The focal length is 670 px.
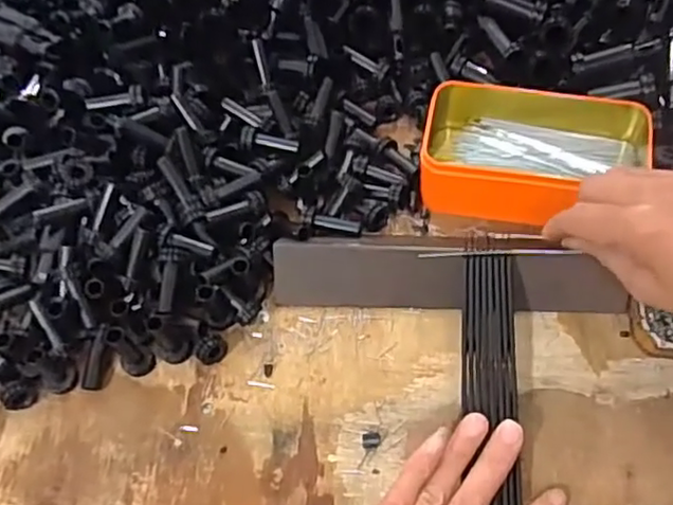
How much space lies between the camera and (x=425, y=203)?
44.9 cm

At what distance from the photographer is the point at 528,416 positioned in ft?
1.223

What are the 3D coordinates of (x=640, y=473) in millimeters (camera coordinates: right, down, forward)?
(172, 125, 346)

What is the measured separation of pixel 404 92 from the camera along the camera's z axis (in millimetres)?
496

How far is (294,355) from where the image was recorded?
16.00 inches

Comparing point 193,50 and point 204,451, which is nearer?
point 204,451

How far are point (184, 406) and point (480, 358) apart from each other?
17.4cm

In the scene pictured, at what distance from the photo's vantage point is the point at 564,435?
1.193 ft

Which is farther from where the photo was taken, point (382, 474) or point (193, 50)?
point (193, 50)

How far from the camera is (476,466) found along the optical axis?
335 mm

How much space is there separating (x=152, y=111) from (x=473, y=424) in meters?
0.278

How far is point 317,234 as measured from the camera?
0.438 meters

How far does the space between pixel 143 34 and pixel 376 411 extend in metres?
0.312

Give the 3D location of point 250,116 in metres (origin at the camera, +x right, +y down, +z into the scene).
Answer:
(-0.054, -0.090, 0.477)

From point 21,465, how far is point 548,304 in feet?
1.036

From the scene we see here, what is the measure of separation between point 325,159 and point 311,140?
18 mm

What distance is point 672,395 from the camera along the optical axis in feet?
1.200

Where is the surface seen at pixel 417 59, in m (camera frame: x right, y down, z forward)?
(0.063, -0.138, 0.495)

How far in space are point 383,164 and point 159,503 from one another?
0.255m

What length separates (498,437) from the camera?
342 millimetres
